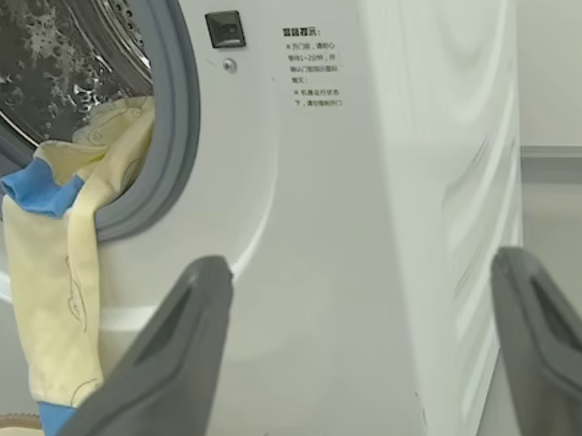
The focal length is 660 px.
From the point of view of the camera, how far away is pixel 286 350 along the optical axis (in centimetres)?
51.6

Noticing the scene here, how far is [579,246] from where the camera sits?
0.93m

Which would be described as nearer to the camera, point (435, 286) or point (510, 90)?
point (435, 286)

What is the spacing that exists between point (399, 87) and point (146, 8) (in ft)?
0.54

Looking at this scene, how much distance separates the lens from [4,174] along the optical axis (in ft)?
2.02

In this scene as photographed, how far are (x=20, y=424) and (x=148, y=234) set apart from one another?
251 mm

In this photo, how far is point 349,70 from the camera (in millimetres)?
359

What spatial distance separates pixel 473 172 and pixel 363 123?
0.23 metres

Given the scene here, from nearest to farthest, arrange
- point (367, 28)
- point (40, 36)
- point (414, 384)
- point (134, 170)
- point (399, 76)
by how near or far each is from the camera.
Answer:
point (367, 28) → point (399, 76) → point (414, 384) → point (134, 170) → point (40, 36)

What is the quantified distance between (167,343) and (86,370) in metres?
0.55

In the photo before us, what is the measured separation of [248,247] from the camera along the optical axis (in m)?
0.48

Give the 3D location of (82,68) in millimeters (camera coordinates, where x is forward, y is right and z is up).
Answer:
(672, -206, 150)

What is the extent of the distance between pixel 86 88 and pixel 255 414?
0.37 m

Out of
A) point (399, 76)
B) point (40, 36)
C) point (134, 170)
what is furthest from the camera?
point (40, 36)

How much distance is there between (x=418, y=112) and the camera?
421 mm

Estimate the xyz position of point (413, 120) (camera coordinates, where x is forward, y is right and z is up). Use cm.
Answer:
(41.8, 8.0, 6.4)

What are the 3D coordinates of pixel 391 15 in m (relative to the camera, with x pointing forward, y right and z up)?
(0.368, 0.058, 0.117)

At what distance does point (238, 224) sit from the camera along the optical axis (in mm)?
486

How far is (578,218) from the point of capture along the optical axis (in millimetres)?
983

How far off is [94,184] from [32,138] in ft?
0.49

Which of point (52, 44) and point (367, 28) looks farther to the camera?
point (52, 44)

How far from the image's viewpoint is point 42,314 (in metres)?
0.61
